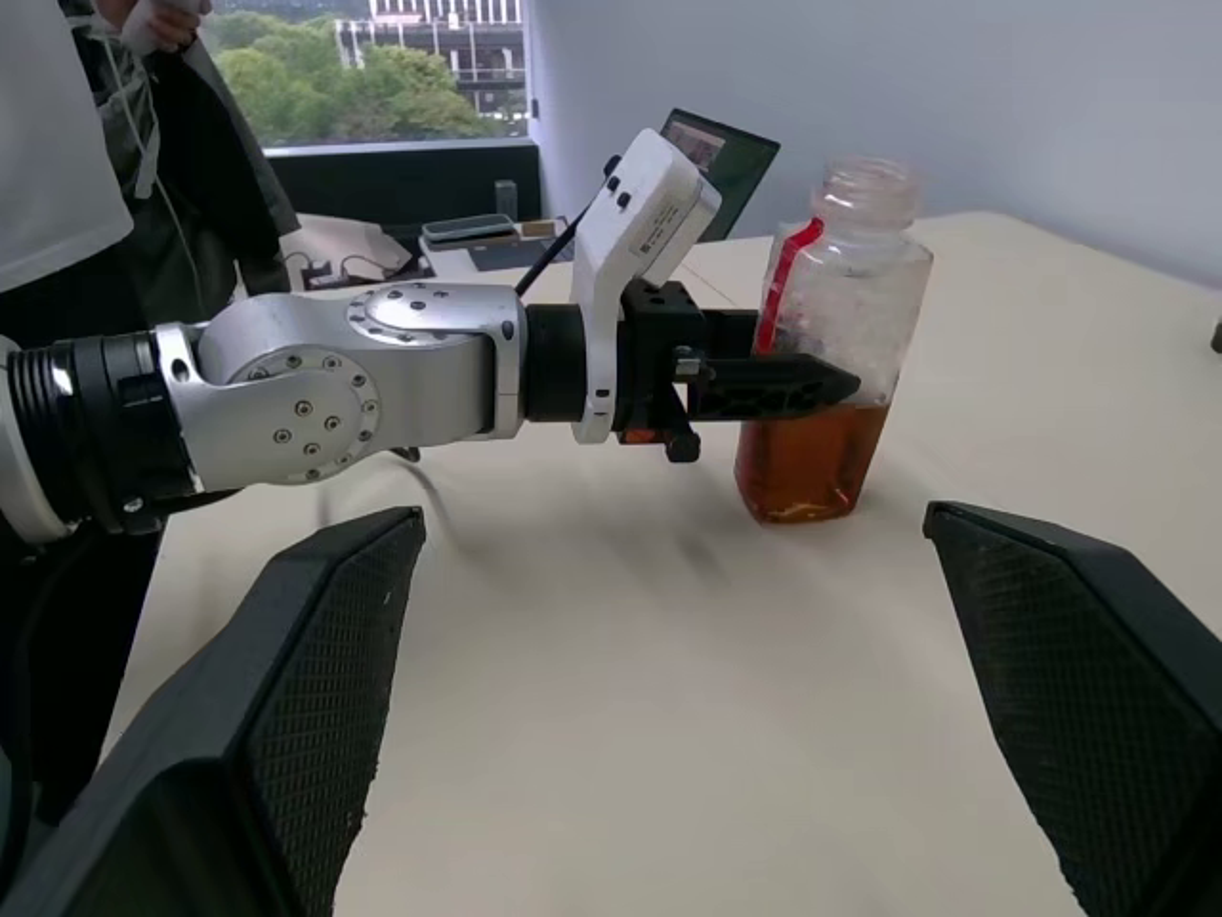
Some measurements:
Operator: Looking at a transparency of this image from the side where it reads correctly, is the drink to the right or left?
Robot: Right.
Operator: Would the bottle at (846, 281) have a smaller row number than the drink in an image array where row 0 is the top?
Robot: Yes.
Operator: Pushed sideways the short way to the frame's border, which border does the bottle at (846, 281) hit, left or right?
Robot: Right.
Operator: If this image were a map with north pointing up, which of the bottle at (846, 281) or the drink would lie further north?
Robot: The bottle.
